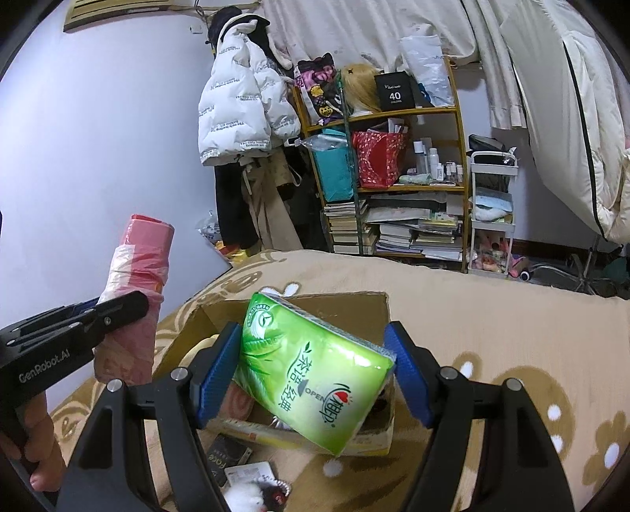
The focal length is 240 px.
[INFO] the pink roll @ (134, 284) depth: 14 cm
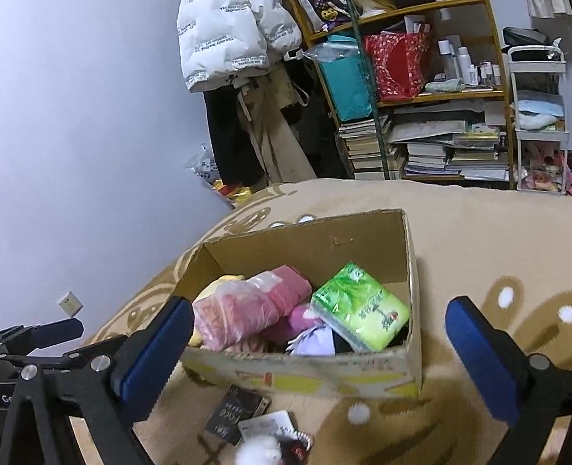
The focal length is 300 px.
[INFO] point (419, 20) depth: 75 cm
